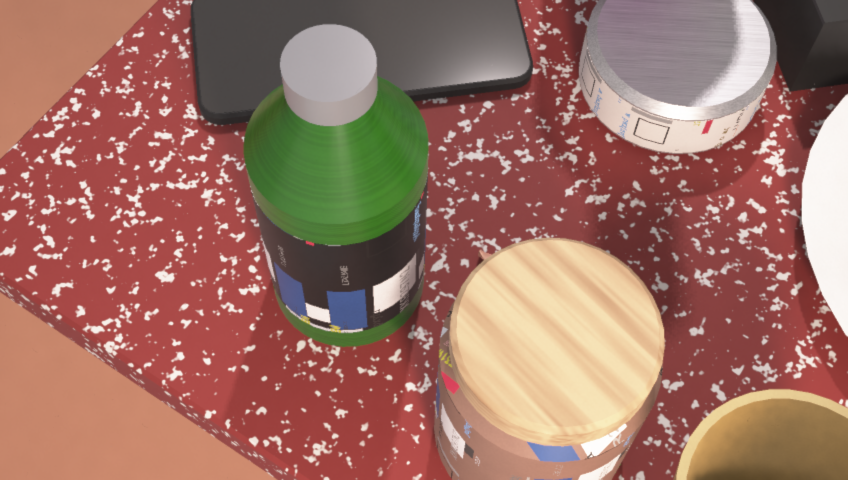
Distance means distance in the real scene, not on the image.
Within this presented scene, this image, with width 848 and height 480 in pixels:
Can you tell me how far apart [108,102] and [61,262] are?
8.4cm

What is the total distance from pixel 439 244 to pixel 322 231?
0.387 ft

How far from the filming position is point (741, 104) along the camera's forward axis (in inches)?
19.36

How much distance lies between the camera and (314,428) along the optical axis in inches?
17.84

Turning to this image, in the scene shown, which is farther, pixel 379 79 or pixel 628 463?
pixel 628 463

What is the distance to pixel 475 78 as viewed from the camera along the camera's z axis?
0.526 metres

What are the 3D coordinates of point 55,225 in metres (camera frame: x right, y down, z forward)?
(-0.161, -0.006, 0.495)

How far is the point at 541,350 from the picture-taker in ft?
1.187

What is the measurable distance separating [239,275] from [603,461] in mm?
184

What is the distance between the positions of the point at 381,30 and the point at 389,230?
6.82 inches

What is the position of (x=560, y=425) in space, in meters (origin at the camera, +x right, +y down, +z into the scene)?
(0.042, 0.057, 0.350)

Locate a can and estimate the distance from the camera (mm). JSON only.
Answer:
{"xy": [676, 70], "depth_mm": 496}

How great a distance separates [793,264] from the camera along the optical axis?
1.613 feet

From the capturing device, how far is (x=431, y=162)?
513mm

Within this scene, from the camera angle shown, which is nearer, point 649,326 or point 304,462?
point 649,326

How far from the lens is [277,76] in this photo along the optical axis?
20.65 inches

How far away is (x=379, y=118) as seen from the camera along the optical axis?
369 mm

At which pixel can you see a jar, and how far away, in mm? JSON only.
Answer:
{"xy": [546, 365], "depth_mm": 359}

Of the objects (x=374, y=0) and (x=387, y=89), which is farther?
(x=374, y=0)
